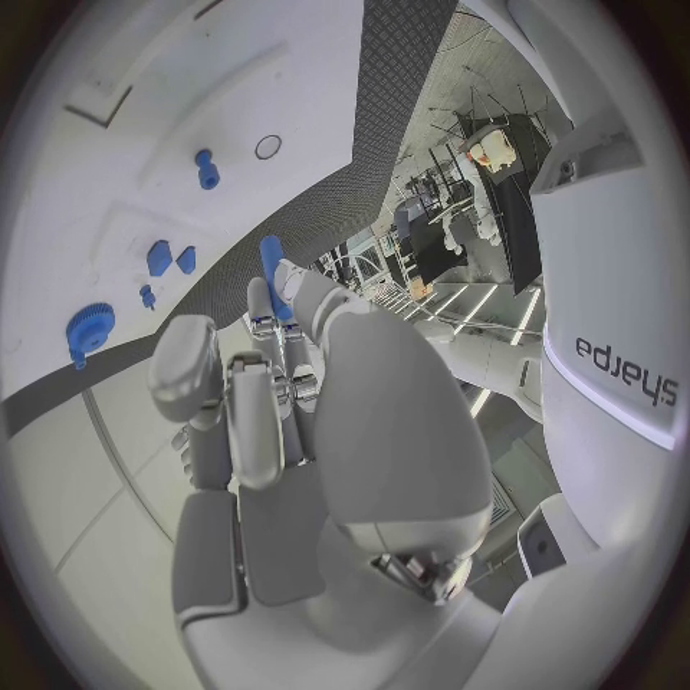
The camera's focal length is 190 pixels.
Pixel (x=293, y=186): less than 400 mm from camera?

yep

Pixel (x=224, y=181): less than 200 mm from camera?

yep

Pixel (x=191, y=268): less than 300 mm from camera?

yep

Pixel (x=220, y=233): less than 120 mm from camera?

nope

Pixel (x=190, y=296): less than 140 mm from camera?

nope

Pixel (x=301, y=204): less than 500 mm from camera?

yep

How far into the scene is pixel (x=246, y=256), counting from the camera in mm? Roughly is fine.

~274 mm

